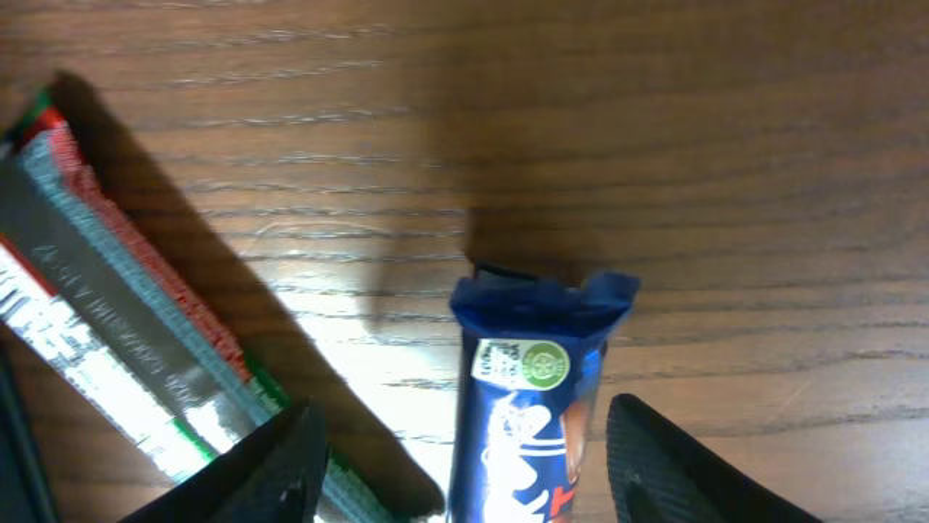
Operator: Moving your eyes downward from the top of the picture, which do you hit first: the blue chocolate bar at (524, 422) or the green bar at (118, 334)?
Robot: the green bar
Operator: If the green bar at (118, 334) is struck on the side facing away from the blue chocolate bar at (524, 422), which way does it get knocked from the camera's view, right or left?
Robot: right
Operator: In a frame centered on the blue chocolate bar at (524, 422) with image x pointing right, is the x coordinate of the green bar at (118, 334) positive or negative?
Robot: negative
